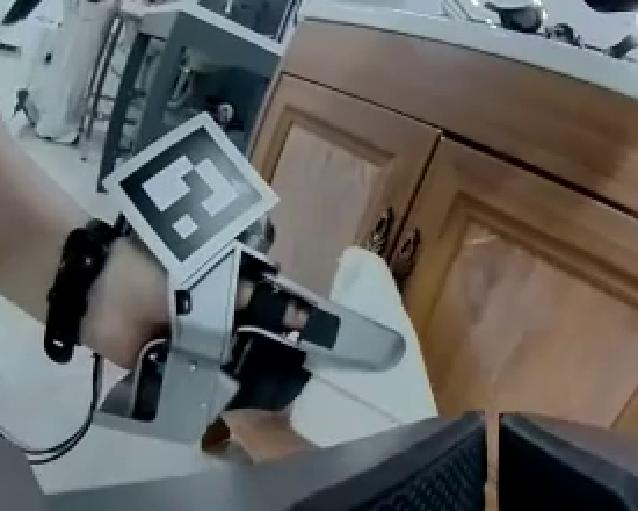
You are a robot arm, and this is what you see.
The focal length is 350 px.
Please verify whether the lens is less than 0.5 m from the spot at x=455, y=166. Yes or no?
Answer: Yes
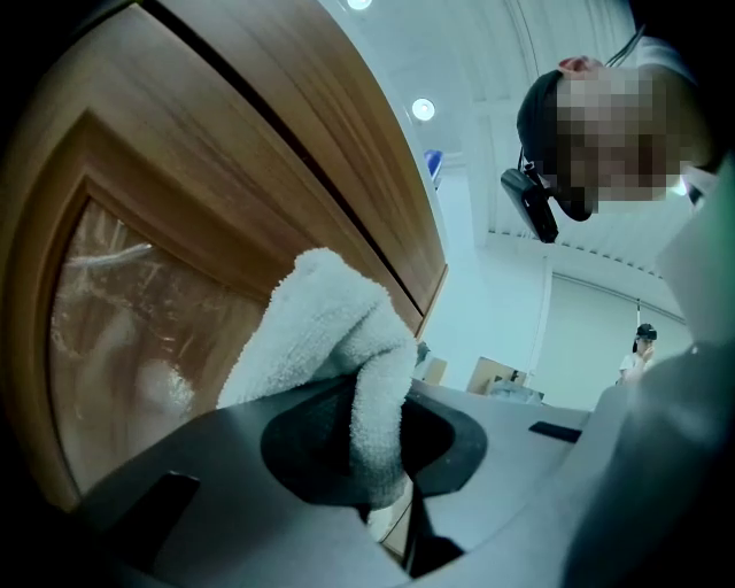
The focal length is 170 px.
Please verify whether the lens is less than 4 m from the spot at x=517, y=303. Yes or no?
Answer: Yes
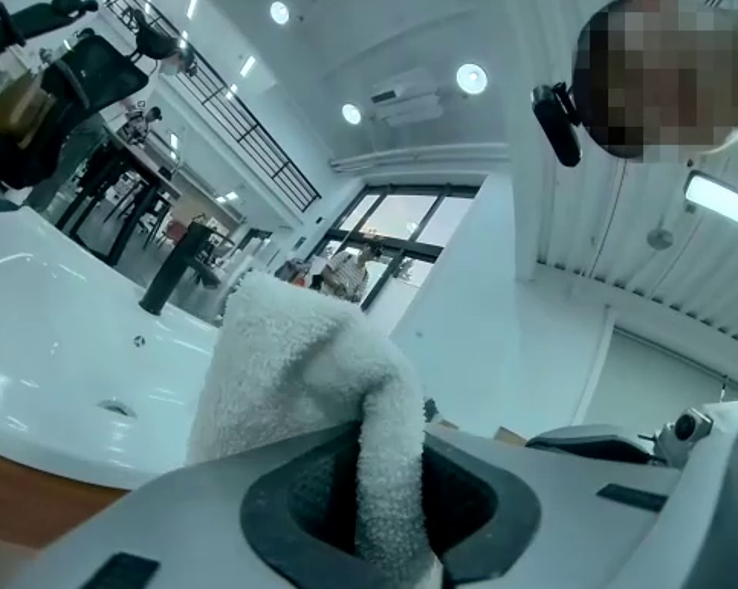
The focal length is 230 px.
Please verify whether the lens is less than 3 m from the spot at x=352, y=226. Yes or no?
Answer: No
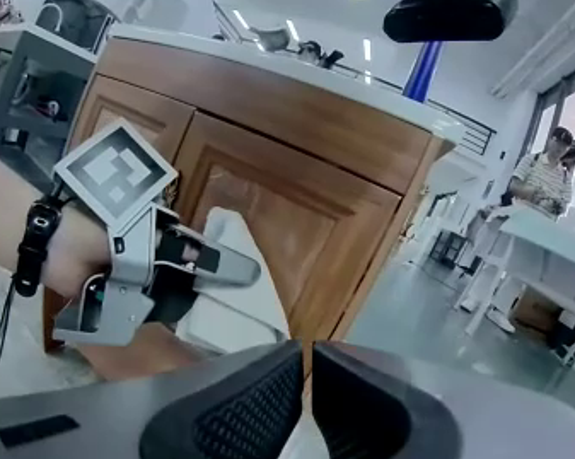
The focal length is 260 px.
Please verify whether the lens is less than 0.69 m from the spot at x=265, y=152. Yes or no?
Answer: Yes
